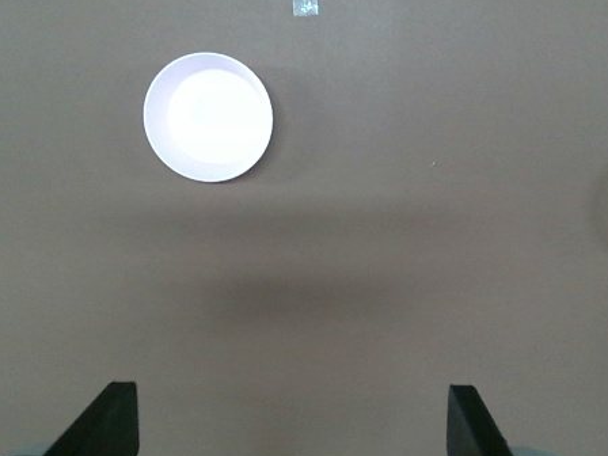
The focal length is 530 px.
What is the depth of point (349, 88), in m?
0.532
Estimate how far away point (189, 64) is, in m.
0.501
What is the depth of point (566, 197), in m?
0.560
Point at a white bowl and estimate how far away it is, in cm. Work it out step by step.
Position in the image: (208, 111)
Endpoints: (144, 117), (272, 117)
Size in the image = 272 - 144 = 128 px
True size: about 12.2 cm
Distance from the camera = focal length * true size / size in the image = 530 * 12.2 / 128 = 50.5 cm
